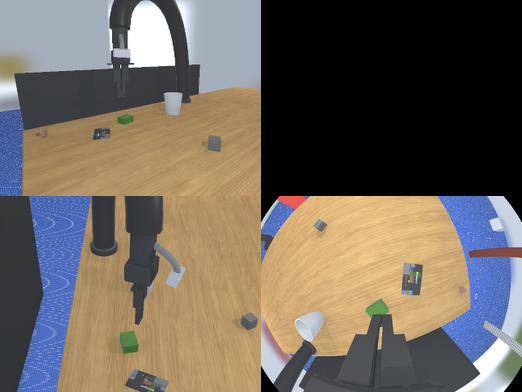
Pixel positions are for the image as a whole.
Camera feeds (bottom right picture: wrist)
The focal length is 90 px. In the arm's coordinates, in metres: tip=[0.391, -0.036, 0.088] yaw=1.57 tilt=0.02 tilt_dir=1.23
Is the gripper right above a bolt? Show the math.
Bolt: at (462, 289)
Where the gripper would land: (383, 298)
Gap right in the image ≈ 0.256 m
Gap up in the image ≈ 0.022 m
Image right, in the arm's axes = (cos(yaw), sin(yaw)) = (cos(1.57), sin(1.57)) = (0.001, 1.000)
Image up, in the arm's axes = (-sin(yaw), cos(yaw)) = (-1.000, 0.001)
Move = gap right * image right + gap up * image up = 0.256 * (0.001, 1.000) + 0.022 * (-1.000, 0.001) = (-0.022, 0.256) m
New position = tip + move = (0.391, -0.036) + (-0.022, 0.256) = (0.369, 0.220) m
Length of the move = sqrt((-0.022)^2 + 0.256^2) = 0.257 m
Lined up (within 0.02 m)? 0.257 >= 0.02, so no
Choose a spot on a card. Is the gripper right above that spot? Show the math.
Card: at (412, 279)
Where the gripper would land: (383, 298)
Gap right in the image ≈ 0.078 m
Gap up in the image ≈ 0.049 m
Image right, in the arm's axes = (cos(yaw), sin(yaw)) = (cos(1.57), sin(1.57)) = (0.001, 1.000)
Image up, in the arm's axes = (-sin(yaw), cos(yaw)) = (-1.000, 0.001)
Move = gap right * image right + gap up * image up = 0.078 * (0.001, 1.000) + 0.049 * (-1.000, 0.001) = (-0.049, 0.078) m
New position = tip + move = (0.391, -0.036) + (-0.049, 0.078) = (0.342, 0.042) m
Length of the move = sqrt((-0.049)^2 + 0.078^2) = 0.092 m
Lined up (within 0.02 m)? 0.092 >= 0.02, so no
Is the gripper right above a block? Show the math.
Block: at (377, 308)
Where the gripper would land: (383, 298)
Gap right in the image ≈ -0.016 m
Gap up in the image ≈ -0.021 m
Image right, in the arm's axes = (cos(yaw), sin(yaw)) = (cos(1.57), sin(1.57)) = (0.001, 1.000)
Image up, in the arm's axes = (-sin(yaw), cos(yaw)) = (-1.000, 0.001)
Move = gap right * image right + gap up * image up = -0.016 * (0.001, 1.000) + (-0.021) * (-1.000, 0.001) = (0.021, -0.016) m
New position = tip + move = (0.391, -0.036) + (0.021, -0.016) = (0.412, -0.052) m
Length of the move = sqrt(0.021^2 + (-0.016)^2) = 0.026 m
Lined up (within 0.02 m)? 0.026 >= 0.02, so no
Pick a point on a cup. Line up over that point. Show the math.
Cup: at (312, 323)
Where the gripper would land: (383, 298)
Gap right in the image ≈ -0.208 m
Gap up in the image ≈ -0.053 m
Image right, in the arm's axes = (cos(yaw), sin(yaw)) = (cos(1.57), sin(1.57)) = (0.001, 1.000)
Image up, in the arm's axes = (-sin(yaw), cos(yaw)) = (-1.000, 0.001)
Move = gap right * image right + gap up * image up = -0.208 * (0.001, 1.000) + (-0.053) * (-1.000, 0.001) = (0.053, -0.208) m
New position = tip + move = (0.391, -0.036) + (0.053, -0.208) = (0.444, -0.244) m
Length of the move = sqrt(0.053^2 + (-0.208)^2) = 0.215 m
Lined up to begin with (within 0.02 m)? 0.215 >= 0.02, so no
